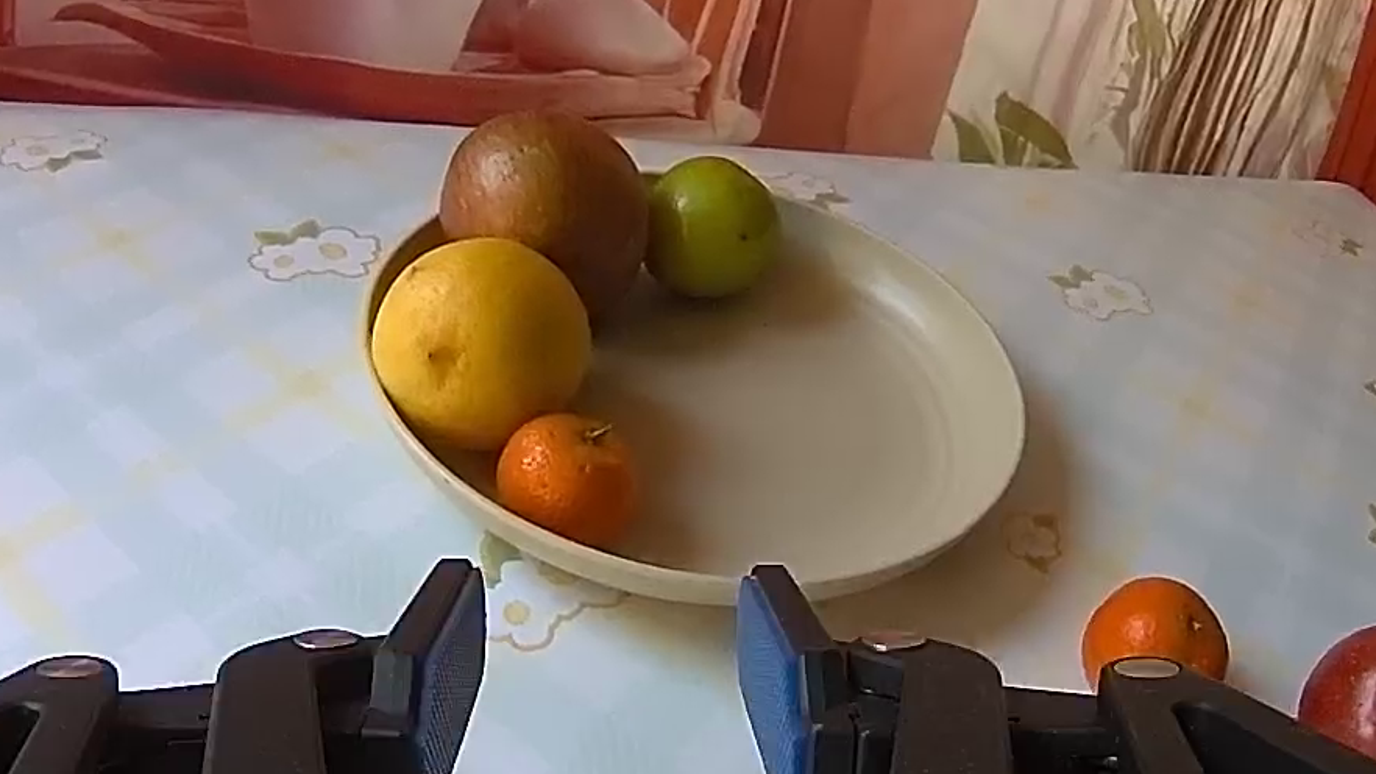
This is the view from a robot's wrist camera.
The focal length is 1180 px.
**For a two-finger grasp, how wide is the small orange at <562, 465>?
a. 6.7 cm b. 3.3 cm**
b.

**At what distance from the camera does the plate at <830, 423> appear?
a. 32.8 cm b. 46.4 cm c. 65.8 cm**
a.

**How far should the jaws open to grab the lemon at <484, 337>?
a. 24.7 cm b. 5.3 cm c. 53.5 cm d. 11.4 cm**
b.

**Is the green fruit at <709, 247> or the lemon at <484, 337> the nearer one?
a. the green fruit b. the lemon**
b.

